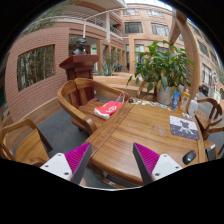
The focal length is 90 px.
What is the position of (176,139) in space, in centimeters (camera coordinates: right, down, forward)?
(34.7, 15.0, 35.7)

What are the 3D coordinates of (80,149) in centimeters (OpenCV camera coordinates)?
(-4.8, 5.8, 11.8)

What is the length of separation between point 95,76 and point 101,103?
198.0 cm

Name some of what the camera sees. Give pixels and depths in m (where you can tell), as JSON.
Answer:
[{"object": "wooden bench", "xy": [112, 83]}, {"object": "brick building", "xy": [60, 40]}, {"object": "blue bottle", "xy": [175, 100], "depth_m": 0.582}, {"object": "dark wooden stand", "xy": [78, 68], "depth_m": 1.346}, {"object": "leafy potted plant", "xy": [160, 68], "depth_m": 0.870}]

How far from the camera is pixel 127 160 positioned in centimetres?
30.2

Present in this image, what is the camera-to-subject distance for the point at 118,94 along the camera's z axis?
102.6 centimetres

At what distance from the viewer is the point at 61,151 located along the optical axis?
92.3 cm

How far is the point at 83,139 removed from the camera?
114.2 cm

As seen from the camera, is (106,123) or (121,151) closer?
(121,151)

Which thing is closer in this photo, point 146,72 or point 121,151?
point 121,151

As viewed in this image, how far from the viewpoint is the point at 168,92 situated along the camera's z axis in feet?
3.051

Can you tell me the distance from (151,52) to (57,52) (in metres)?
1.954

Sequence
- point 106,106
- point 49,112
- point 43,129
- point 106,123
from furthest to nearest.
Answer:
1. point 49,112
2. point 43,129
3. point 106,106
4. point 106,123

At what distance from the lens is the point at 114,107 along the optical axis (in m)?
0.929

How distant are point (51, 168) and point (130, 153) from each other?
327mm

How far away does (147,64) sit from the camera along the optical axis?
1.036 metres

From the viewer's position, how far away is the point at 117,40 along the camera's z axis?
5455 mm

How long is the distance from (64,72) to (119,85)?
140.2cm
